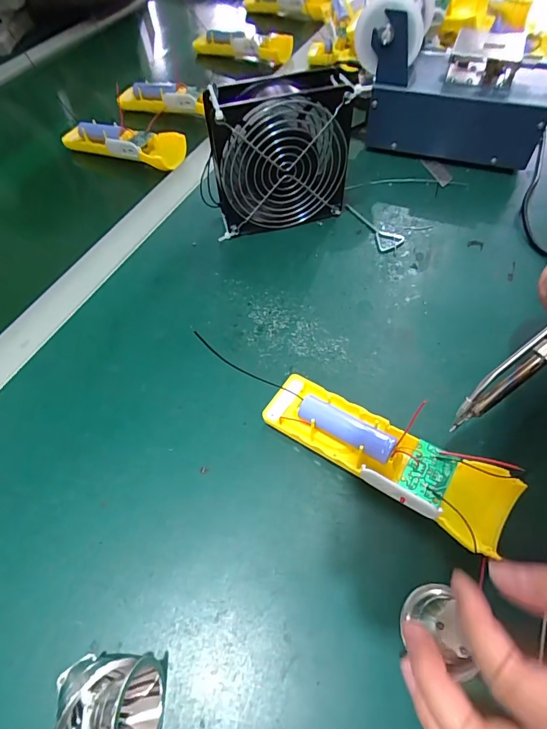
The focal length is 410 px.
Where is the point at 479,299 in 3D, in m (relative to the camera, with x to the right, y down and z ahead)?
(0.181, -0.057, 0.355)

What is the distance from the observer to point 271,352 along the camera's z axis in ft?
1.102

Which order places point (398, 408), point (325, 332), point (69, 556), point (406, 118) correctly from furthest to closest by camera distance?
point (406, 118) > point (325, 332) > point (398, 408) > point (69, 556)

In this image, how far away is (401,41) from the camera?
0.385 metres

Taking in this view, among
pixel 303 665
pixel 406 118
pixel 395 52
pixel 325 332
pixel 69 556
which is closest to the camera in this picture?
pixel 303 665

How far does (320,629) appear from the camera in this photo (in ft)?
0.754

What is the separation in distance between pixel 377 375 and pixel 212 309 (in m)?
0.154

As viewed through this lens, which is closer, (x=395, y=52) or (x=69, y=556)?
(x=69, y=556)

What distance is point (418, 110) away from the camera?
16.98 inches

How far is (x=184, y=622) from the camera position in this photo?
0.773 feet

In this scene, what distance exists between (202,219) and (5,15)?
63.0 centimetres

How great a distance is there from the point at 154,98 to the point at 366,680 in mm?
658

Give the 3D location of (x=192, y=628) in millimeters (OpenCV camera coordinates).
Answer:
(-46, 151, 234)

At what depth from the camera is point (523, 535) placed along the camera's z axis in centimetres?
25.1

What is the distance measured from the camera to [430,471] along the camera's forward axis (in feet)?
0.813

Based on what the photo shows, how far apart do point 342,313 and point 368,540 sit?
0.185m

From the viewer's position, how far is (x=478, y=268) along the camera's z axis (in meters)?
0.376

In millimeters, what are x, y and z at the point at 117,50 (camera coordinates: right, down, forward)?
(-310, -626, 814)

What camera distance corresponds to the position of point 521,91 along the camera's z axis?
1.301ft

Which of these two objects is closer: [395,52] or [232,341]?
[232,341]

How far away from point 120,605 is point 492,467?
0.237 metres

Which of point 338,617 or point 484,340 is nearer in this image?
point 338,617

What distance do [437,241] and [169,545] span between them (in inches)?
13.98
